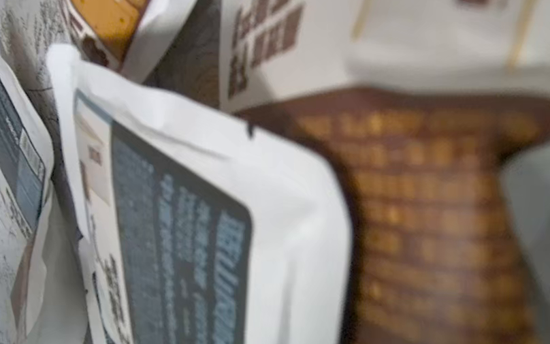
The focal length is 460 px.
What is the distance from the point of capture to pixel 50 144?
0.729ft

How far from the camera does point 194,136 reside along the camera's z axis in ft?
0.242

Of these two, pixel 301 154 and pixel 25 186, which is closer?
pixel 301 154

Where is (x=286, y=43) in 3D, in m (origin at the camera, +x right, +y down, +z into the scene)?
(0.002, -0.015, 0.063)

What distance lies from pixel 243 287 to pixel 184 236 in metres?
0.018

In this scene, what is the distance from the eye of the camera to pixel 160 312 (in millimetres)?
92

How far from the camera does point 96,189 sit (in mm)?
116

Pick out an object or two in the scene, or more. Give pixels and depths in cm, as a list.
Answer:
- blue-grey pouch [189,280]: 7.7 cm

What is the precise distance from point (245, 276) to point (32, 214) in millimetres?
234

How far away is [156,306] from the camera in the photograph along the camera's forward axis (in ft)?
0.308

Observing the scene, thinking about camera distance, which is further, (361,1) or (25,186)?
(25,186)

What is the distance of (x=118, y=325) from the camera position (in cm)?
12.8

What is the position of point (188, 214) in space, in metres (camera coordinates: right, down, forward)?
(-0.014, 0.007, 0.074)

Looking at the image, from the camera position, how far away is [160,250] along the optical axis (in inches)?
3.38

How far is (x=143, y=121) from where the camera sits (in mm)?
89

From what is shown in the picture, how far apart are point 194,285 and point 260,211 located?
0.024 m

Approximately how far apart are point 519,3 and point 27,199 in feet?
0.885
